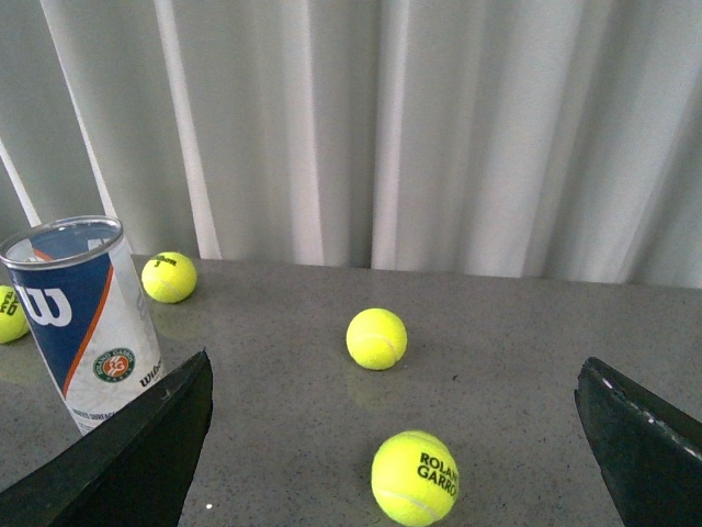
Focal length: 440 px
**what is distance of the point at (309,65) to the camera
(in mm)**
530mm.

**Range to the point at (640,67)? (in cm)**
52.6cm.

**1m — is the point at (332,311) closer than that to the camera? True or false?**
True.

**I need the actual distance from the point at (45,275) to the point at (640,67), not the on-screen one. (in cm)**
64.8cm.

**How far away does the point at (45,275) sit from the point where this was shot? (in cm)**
26.5cm.

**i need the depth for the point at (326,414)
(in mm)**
439mm.

